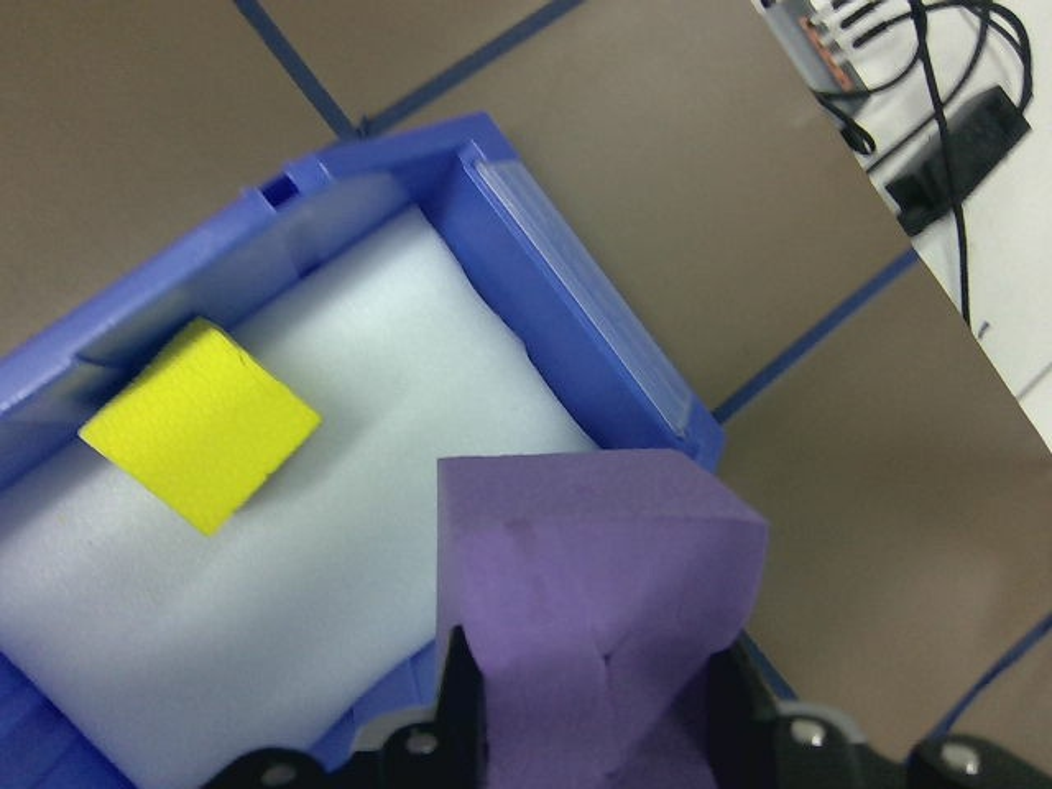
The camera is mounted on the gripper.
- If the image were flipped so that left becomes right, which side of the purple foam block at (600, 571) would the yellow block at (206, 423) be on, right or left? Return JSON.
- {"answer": "right"}
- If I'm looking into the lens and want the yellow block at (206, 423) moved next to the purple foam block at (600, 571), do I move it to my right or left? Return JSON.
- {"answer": "left"}
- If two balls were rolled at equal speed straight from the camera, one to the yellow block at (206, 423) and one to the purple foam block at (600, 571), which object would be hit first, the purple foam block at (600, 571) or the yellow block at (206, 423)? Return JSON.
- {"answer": "the purple foam block"}
